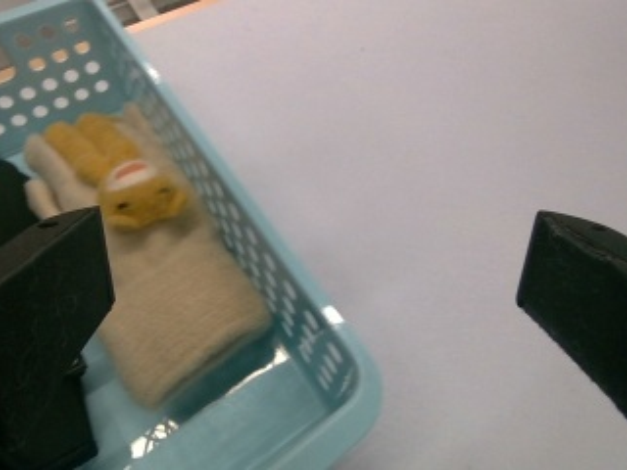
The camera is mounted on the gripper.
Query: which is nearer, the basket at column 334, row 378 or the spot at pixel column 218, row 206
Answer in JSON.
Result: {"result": "basket at column 334, row 378"}
